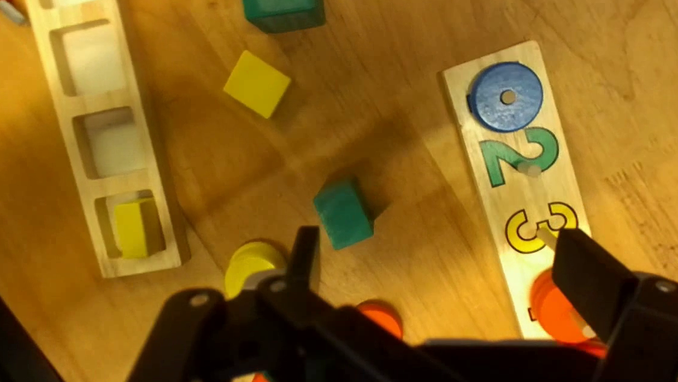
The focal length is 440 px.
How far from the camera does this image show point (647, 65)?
24.4cm

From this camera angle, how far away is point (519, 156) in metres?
0.25

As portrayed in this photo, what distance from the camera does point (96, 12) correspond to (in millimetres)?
260

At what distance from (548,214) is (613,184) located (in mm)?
45

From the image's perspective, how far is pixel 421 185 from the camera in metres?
0.27

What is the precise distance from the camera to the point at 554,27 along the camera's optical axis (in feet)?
0.81

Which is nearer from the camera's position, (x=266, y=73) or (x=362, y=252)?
(x=266, y=73)

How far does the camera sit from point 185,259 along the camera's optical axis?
0.943ft

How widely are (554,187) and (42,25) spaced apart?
1.026 feet

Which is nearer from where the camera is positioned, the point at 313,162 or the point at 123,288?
the point at 313,162

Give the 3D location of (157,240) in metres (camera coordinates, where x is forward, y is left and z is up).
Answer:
(0.273, 0.110, -0.030)

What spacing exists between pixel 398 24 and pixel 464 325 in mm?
191

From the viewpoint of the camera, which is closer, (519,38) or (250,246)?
(519,38)

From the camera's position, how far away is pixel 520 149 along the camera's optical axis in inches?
9.71

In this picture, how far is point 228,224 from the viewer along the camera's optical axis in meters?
0.29

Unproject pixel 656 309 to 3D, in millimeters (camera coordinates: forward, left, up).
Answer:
(98, -72, -27)

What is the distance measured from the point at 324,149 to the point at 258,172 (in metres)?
0.04

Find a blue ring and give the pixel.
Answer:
[507,97]
